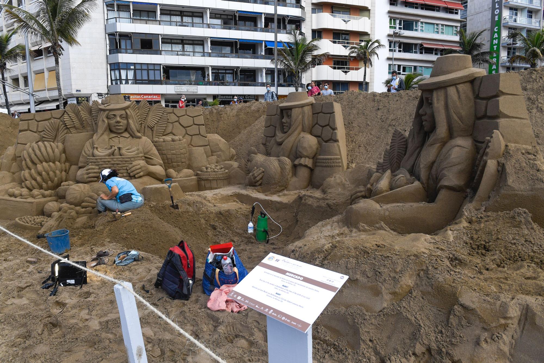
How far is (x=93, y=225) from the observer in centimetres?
582

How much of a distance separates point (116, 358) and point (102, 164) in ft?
15.1

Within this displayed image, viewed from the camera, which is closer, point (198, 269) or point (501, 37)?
point (198, 269)

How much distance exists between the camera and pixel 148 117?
780cm

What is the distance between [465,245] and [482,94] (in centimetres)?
173

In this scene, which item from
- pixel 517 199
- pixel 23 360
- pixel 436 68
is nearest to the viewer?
pixel 23 360

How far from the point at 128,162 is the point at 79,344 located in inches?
170

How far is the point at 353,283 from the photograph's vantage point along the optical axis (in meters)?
3.07

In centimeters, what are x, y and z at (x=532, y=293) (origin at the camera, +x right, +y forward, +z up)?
(169, 247, -72)

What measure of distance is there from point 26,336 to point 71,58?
21.9 m

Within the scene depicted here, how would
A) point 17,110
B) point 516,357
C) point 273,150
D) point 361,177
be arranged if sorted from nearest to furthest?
point 516,357 → point 361,177 → point 273,150 → point 17,110

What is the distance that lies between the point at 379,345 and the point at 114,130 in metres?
6.20

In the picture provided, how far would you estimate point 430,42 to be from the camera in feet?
96.3

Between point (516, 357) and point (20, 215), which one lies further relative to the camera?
point (20, 215)

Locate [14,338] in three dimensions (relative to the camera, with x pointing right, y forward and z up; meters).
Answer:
(-2.10, 3.11, -1.27)

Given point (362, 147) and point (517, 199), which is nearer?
point (517, 199)

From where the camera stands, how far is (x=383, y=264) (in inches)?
120

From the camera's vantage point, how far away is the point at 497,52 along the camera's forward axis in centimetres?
1379

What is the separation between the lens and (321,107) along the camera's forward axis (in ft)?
23.4

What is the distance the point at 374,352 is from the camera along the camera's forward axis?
263cm

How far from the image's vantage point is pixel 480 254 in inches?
122

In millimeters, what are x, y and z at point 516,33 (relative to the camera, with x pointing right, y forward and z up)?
(14288, 22359, 8643)

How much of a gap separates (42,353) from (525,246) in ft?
12.6
